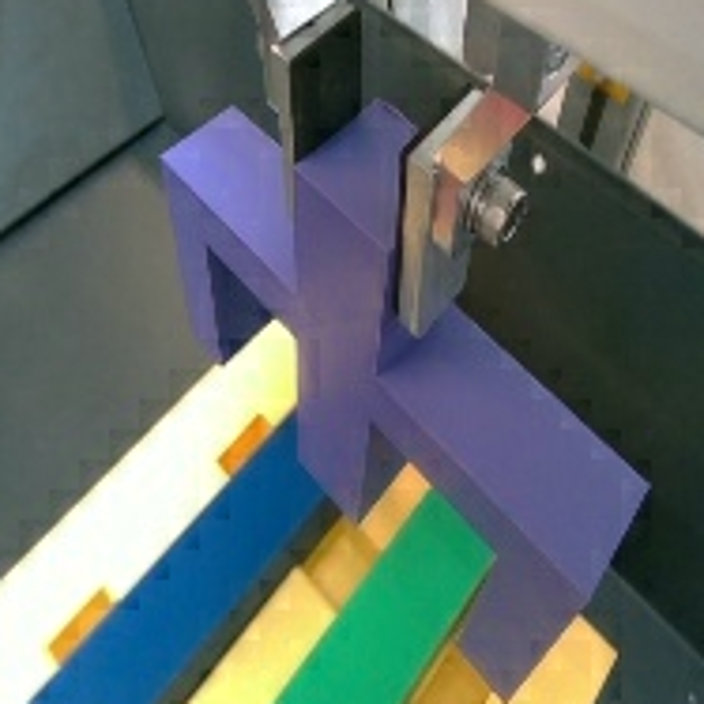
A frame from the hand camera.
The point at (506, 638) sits 165 mm from the camera.
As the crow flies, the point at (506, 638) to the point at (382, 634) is 90 mm.
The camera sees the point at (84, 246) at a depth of 448 mm.
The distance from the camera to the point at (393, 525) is 299 mm.
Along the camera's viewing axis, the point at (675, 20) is 63 mm out.
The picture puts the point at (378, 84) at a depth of 341 mm.
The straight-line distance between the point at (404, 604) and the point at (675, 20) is 217 mm.
